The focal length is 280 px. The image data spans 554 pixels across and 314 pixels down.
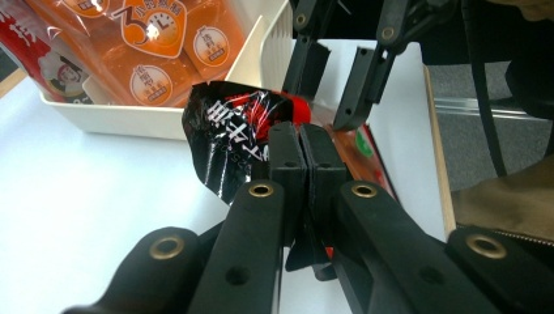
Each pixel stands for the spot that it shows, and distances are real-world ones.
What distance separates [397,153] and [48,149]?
0.348 meters

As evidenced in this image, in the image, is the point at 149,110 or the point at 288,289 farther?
the point at 149,110

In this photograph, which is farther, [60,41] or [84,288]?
[60,41]

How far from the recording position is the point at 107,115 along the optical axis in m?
0.254

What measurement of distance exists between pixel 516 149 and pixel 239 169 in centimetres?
126.0

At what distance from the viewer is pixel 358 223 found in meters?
0.062

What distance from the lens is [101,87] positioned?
0.839ft

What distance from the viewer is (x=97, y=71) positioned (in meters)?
0.228

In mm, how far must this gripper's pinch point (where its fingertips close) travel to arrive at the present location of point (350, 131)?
57

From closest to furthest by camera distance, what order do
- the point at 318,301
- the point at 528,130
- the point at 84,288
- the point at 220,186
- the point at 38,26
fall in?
the point at 220,186 → the point at 318,301 → the point at 84,288 → the point at 38,26 → the point at 528,130

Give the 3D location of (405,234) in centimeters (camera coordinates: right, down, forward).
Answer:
(2.6, 1.6, 5.7)

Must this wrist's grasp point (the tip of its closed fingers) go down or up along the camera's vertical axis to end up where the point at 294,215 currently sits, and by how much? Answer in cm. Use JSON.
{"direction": "down", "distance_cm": 2.1}

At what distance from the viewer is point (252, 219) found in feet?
0.204

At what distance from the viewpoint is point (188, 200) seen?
0.783 feet

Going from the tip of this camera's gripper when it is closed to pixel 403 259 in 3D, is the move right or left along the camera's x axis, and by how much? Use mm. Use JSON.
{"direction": "right", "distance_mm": 18}

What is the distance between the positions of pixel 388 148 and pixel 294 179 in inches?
7.65

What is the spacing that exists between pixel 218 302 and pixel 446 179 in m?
0.231

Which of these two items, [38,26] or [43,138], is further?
[43,138]

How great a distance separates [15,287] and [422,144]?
0.341 m

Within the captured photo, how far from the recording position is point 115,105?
0.252 m

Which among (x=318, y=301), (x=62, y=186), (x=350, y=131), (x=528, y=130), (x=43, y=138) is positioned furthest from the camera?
(x=528, y=130)

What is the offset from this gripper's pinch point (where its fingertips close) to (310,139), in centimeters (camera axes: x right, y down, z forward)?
(0.6, -0.1, -1.6)

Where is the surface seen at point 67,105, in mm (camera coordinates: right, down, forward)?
(-188, -47, 253)

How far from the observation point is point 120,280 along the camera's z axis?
4.9 cm

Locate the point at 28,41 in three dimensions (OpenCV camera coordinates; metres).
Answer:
(-0.202, -0.094, 0.228)

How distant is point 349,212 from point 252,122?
2.37 inches

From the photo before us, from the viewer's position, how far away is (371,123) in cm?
26.7
